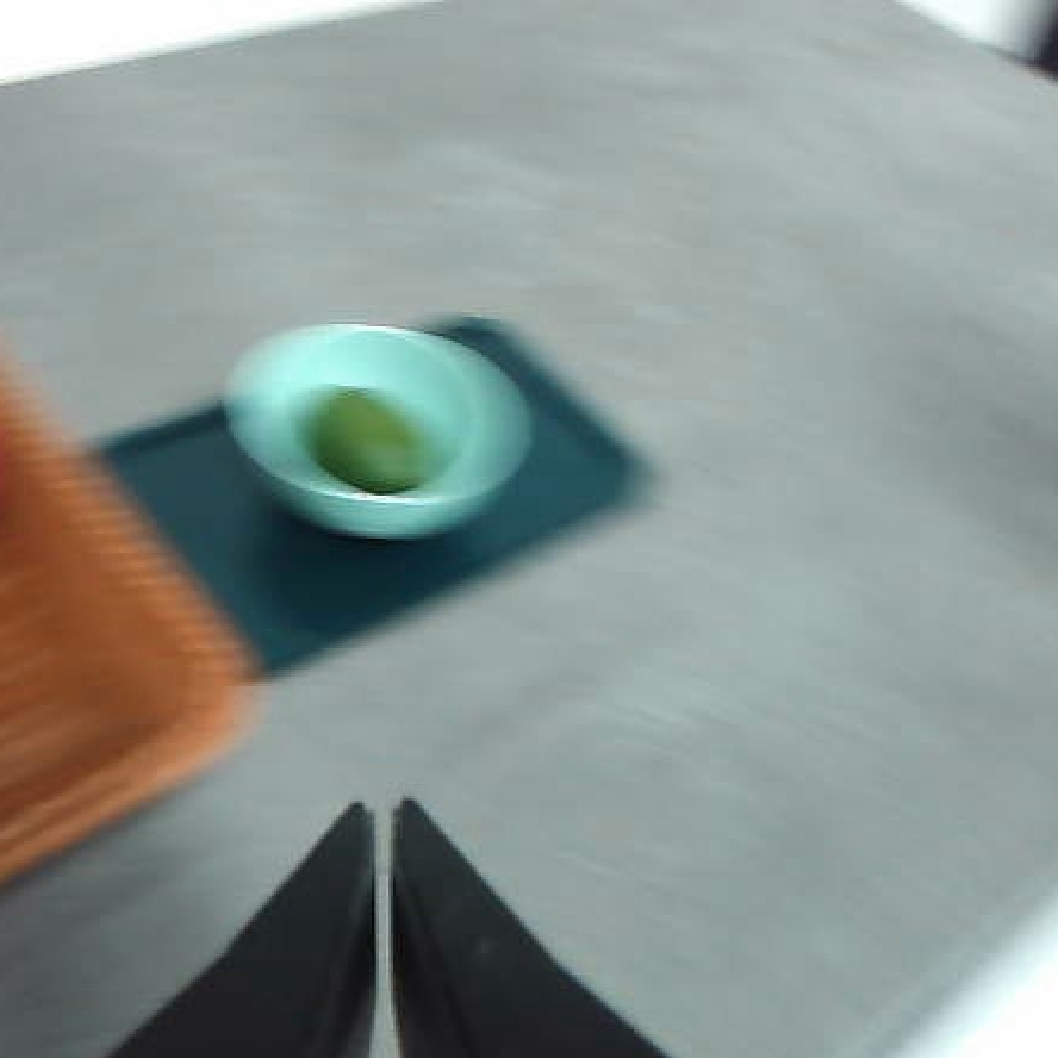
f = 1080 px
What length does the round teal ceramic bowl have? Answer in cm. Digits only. 16.0
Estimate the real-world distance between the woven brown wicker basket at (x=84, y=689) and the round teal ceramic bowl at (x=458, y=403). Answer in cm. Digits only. 21.9
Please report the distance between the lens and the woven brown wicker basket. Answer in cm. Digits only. 45.0
